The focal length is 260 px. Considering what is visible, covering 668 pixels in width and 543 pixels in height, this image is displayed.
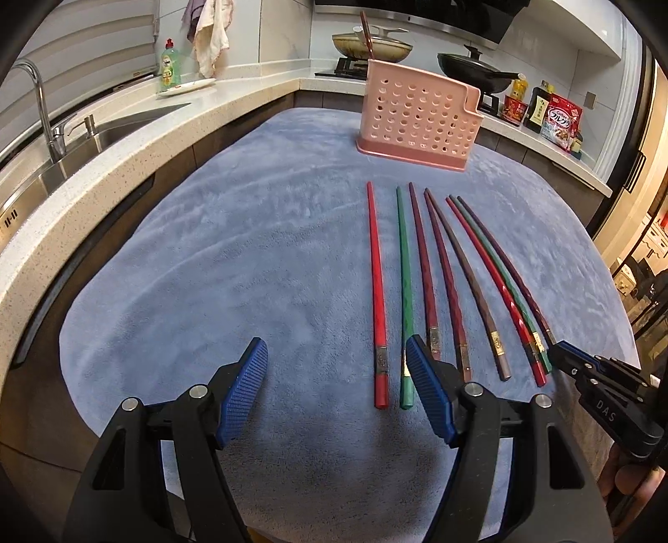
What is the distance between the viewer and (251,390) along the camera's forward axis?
95 millimetres

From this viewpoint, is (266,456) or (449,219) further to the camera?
(449,219)

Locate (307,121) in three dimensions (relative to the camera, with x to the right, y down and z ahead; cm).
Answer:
(-5.4, -29.1, 43.9)

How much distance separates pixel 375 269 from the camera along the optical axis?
0.199 m

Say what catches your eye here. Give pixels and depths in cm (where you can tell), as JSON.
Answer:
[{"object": "red chopstick", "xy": [375, 284], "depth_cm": 18.9}, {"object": "sink", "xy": [78, 157]}]

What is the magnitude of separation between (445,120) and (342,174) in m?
0.181

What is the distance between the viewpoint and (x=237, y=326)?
158 millimetres

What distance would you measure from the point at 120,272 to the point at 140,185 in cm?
14.1

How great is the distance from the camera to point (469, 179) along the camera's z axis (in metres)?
0.351

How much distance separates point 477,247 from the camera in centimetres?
23.7

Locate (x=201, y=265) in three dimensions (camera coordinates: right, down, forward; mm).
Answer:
(-106, -5, 185)

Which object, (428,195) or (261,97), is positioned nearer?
(428,195)

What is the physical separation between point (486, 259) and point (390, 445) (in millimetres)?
194

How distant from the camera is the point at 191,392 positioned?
70 mm

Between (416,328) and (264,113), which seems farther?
(264,113)

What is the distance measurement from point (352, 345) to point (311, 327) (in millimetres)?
29

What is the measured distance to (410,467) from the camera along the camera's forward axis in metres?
0.109

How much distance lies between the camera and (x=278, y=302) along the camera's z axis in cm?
17.3
